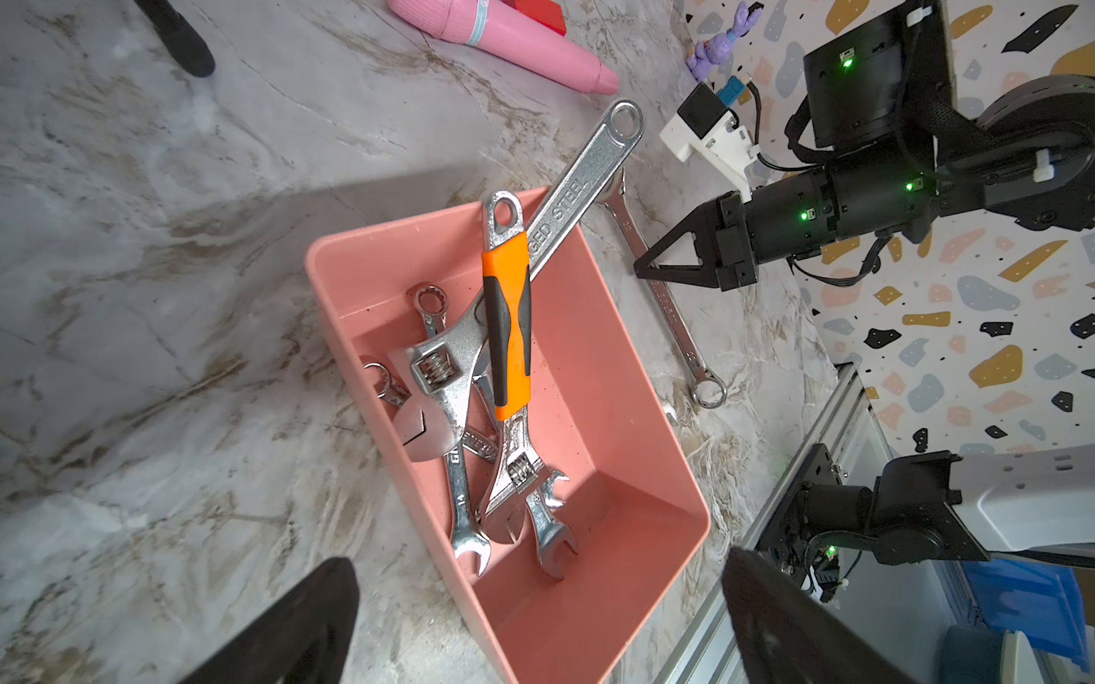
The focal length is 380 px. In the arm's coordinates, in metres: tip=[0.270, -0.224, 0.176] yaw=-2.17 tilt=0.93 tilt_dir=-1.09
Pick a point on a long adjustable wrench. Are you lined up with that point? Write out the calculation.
Long adjustable wrench: pixel (435, 364)
Spot straight below the gripper: (394, 521)
Gap right in the picture: about 0.005 m
Gap up in the picture: about 0.082 m
Picture right, in the arm's axes = (cos(yaw), sin(yaw)) = (cos(-2.17), sin(-2.17)) = (-0.564, -0.826)
Picture up, in the arm's axes = (-sin(yaw), cos(yaw)) = (0.826, -0.564)
Move = gap right * picture right + gap up * picture up = 0.005 * (-0.564, -0.826) + 0.082 * (0.826, -0.564) = (0.065, -0.050) m
Target = tip + move = (0.270, -0.224) + (0.065, -0.050) = (0.335, -0.274) m
Length of the move = sqrt(0.065^2 + (-0.050)^2) = 0.082 m
Lined up (within 0.02 m)? 0.082 >= 0.02, so no
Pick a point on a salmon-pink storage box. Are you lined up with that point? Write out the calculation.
Salmon-pink storage box: pixel (553, 630)
Spot straight below the gripper: (394, 521)
Gap right in the picture: about 0.091 m
Gap up in the picture: about -0.058 m
Picture right, in the arm's axes = (cos(yaw), sin(yaw)) = (cos(-2.17), sin(-2.17)) = (-0.564, -0.826)
Picture up, in the arm's axes = (-sin(yaw), cos(yaw)) = (0.826, -0.564)
Move = gap right * picture right + gap up * picture up = 0.091 * (-0.564, -0.826) + (-0.058) * (0.826, -0.564) = (-0.099, -0.042) m
Target = tip + move = (0.270, -0.224) + (-0.099, -0.042) = (0.171, -0.266) m
Length of the move = sqrt((-0.099)^2 + (-0.042)^2) = 0.108 m
Lined up (within 0.02 m)? 0.108 >= 0.02, so no
